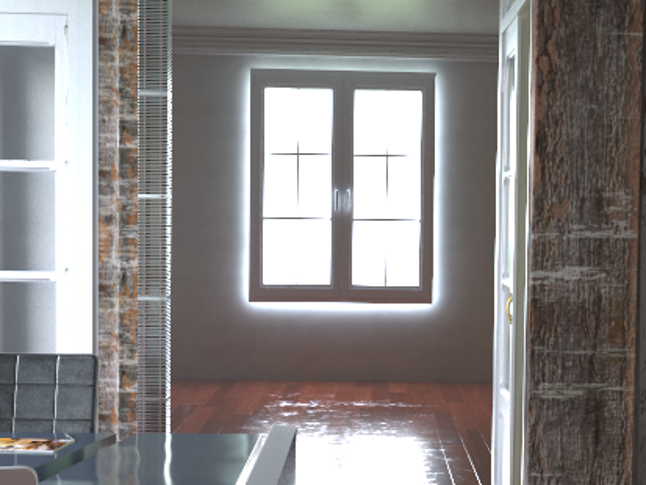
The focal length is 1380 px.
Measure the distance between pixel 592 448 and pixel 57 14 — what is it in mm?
3771

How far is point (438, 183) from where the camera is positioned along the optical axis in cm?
1203

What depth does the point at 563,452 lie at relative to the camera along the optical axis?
2.27 m

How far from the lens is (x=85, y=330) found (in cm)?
553

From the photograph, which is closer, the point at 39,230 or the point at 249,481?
the point at 249,481

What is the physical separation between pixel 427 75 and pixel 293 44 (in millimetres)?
1175

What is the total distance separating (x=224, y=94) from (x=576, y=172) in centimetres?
996

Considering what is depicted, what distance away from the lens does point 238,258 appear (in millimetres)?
12103

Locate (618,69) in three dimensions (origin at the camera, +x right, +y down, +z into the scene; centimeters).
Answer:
(49, -29, 226)

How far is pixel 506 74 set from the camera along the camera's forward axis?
5.61 m

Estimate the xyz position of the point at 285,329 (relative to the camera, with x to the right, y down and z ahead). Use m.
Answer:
(-0.32, 0.76, 12.10)

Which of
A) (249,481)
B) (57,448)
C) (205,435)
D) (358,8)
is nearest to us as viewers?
(249,481)

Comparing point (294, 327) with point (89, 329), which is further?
point (294, 327)

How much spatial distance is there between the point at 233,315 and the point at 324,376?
94 cm

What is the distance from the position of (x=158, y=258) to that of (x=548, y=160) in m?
3.45

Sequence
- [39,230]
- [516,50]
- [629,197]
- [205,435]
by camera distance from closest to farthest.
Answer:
1. [629,197]
2. [205,435]
3. [516,50]
4. [39,230]

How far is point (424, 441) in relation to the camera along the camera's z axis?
875 cm

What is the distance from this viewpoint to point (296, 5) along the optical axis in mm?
10569

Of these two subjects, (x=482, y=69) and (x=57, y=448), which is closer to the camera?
(x=57, y=448)

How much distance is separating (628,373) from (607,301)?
5.0 inches

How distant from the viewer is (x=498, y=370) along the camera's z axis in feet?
18.7

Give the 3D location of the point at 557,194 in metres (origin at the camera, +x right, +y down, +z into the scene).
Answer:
(0.39, -0.08, 2.27)

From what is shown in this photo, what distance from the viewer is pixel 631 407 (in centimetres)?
227
